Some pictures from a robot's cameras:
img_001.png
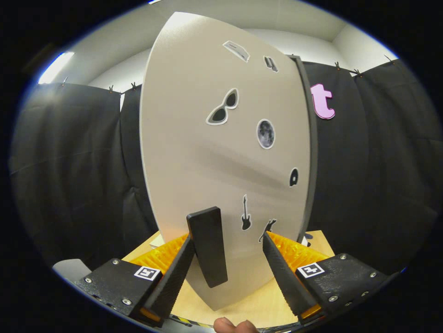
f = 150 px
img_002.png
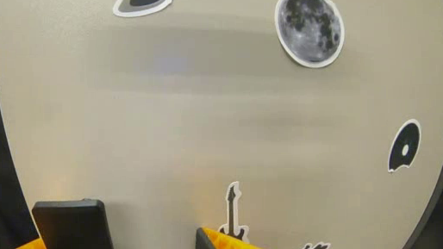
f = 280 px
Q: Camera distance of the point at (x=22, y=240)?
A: 760 mm.
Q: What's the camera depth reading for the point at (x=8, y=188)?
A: 708 mm.
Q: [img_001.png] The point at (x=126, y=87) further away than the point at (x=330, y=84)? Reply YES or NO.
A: YES.
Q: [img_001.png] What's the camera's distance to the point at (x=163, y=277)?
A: 63 mm.
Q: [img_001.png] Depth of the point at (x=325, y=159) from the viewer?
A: 677 mm.
